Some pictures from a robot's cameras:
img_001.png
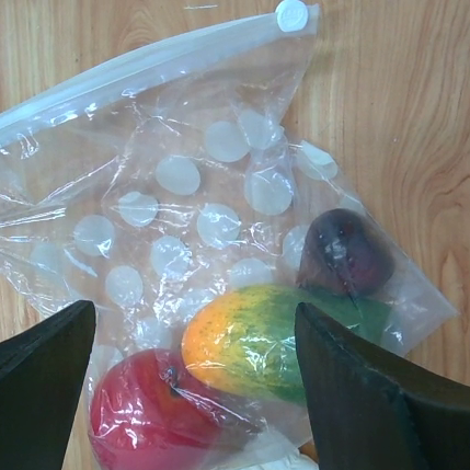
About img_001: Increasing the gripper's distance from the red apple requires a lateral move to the right.
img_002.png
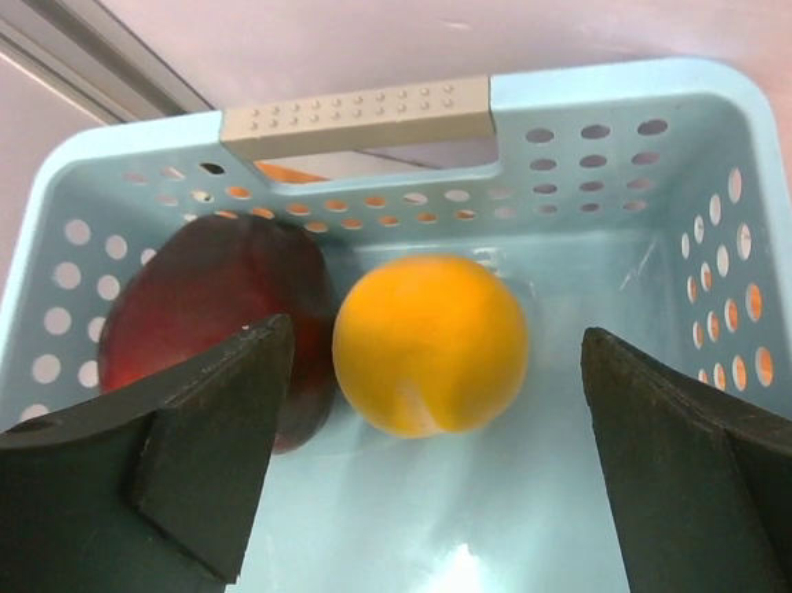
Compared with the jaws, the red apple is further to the left in the image.
